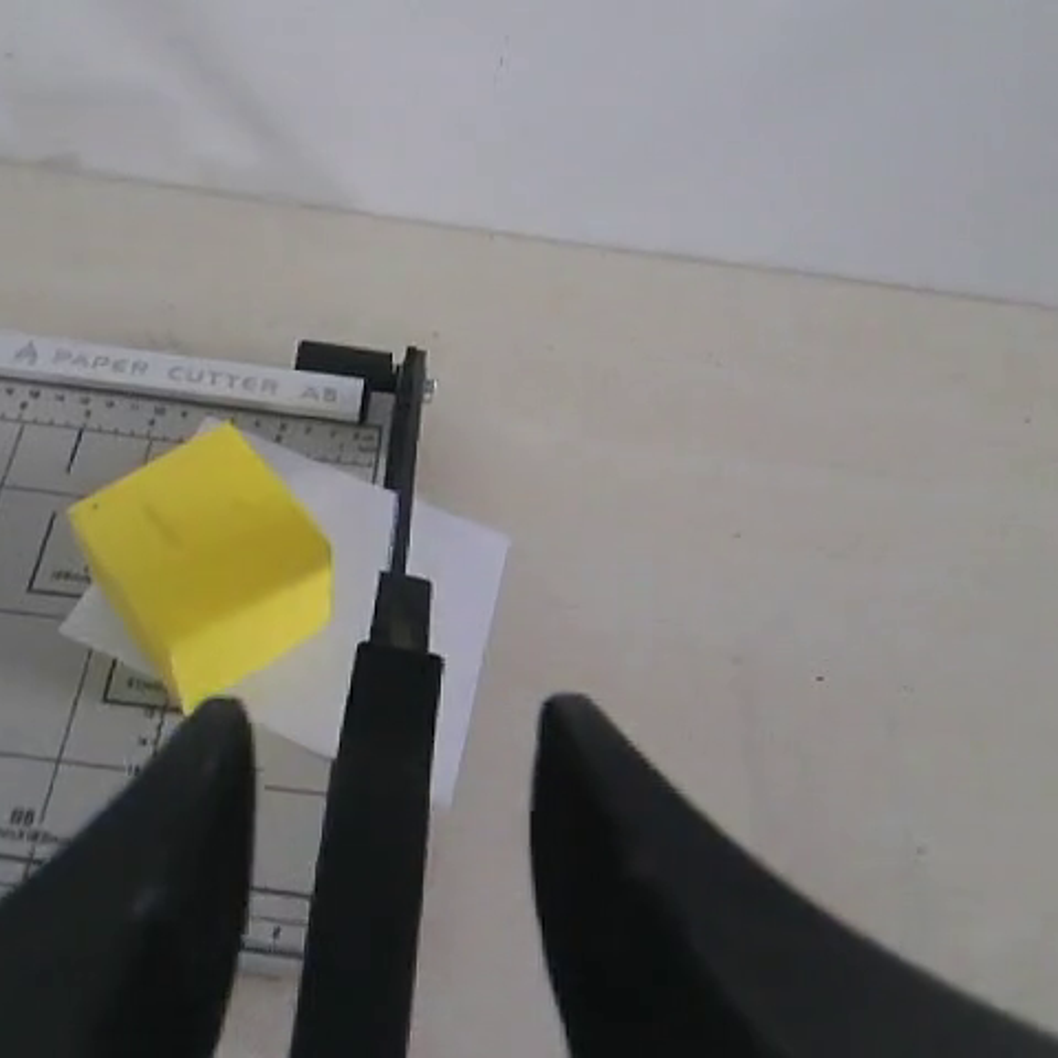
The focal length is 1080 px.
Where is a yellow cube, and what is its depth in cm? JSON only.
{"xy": [212, 563], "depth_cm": 33.0}
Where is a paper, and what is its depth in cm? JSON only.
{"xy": [296, 695], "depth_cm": 37.2}
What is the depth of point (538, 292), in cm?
52.2
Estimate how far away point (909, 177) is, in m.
0.476
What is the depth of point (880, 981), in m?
0.068
